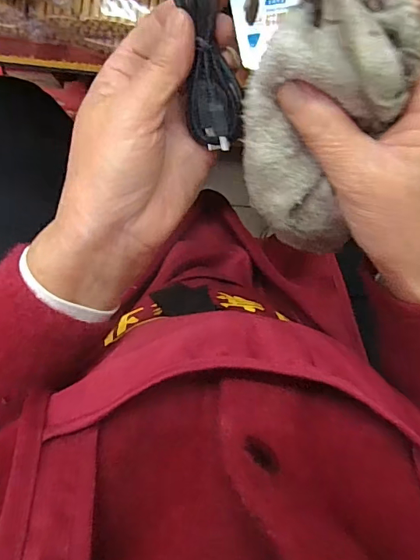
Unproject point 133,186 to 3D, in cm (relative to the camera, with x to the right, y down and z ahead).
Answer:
(-3.6, -4.5, 20.9)

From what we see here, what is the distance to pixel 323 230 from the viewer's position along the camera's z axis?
239 mm

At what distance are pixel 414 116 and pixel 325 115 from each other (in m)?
0.037

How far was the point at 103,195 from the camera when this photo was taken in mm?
205

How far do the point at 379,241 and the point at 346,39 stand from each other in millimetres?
91

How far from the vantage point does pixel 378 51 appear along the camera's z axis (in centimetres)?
16.3

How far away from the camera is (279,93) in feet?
0.644

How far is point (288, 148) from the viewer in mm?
209

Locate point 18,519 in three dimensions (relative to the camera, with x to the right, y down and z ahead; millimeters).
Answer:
(-62, 77, 149)

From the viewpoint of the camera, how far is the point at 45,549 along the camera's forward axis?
14.3 centimetres

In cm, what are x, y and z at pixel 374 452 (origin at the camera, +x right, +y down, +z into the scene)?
(7.6, 7.9, 20.8)

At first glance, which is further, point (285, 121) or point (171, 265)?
point (171, 265)

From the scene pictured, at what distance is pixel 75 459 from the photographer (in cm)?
17.2

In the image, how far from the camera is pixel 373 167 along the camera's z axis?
18.9 centimetres

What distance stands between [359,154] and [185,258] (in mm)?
346

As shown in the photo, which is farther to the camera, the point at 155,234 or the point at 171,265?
the point at 171,265

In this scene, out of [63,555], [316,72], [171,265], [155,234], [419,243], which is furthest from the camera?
[171,265]

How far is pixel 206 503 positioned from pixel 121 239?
12.6 cm

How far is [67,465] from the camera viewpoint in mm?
169

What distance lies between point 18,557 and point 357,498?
5.13 inches

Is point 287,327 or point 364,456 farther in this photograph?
point 287,327

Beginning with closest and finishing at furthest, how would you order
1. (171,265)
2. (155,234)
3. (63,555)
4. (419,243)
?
(63,555) < (419,243) < (155,234) < (171,265)

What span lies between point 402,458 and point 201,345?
0.105 meters
